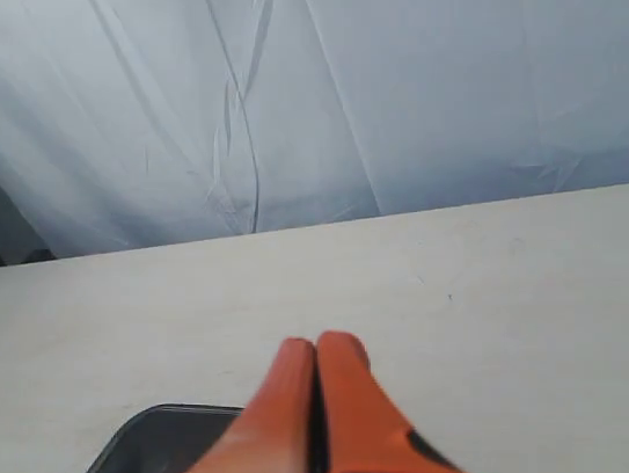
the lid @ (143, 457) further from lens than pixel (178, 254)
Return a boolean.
False
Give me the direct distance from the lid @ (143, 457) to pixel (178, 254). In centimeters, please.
Roughly 44.6 cm
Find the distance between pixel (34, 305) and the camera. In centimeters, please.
Roughly 94.4 cm
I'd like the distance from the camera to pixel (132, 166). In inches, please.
Roughly 39.8 in
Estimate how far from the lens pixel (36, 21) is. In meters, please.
Roughly 0.870 m
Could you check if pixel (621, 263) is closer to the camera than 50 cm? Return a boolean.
False
